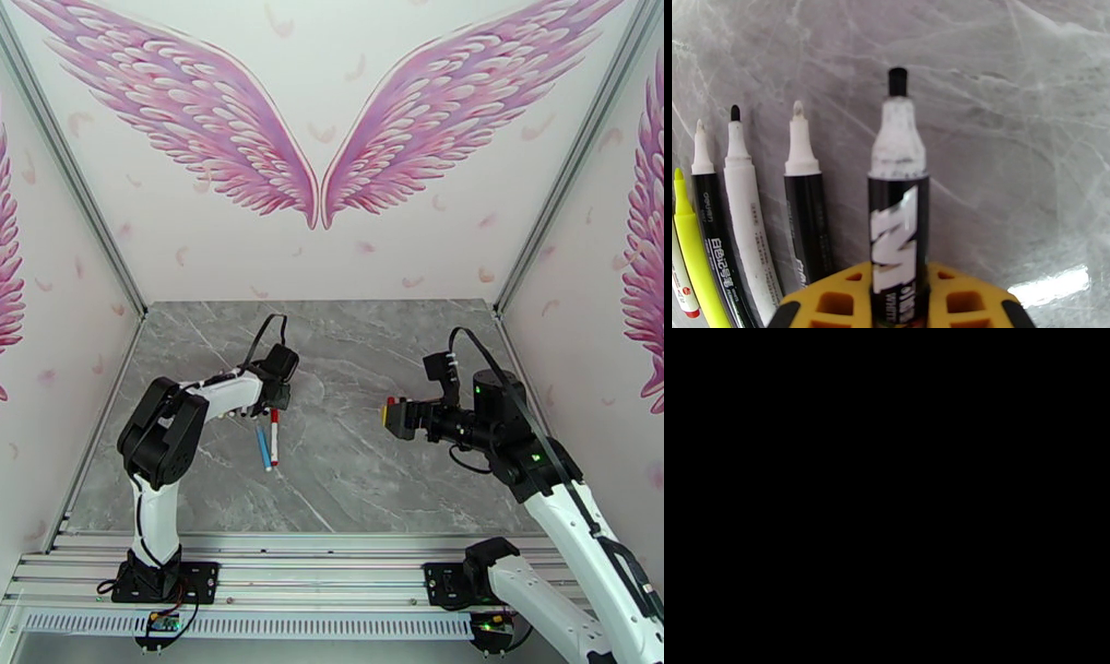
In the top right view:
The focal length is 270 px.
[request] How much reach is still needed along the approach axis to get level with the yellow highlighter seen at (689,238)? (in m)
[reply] 0.009 m
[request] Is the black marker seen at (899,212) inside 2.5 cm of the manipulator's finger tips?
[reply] no
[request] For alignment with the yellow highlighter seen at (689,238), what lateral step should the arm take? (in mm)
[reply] left by 119 mm
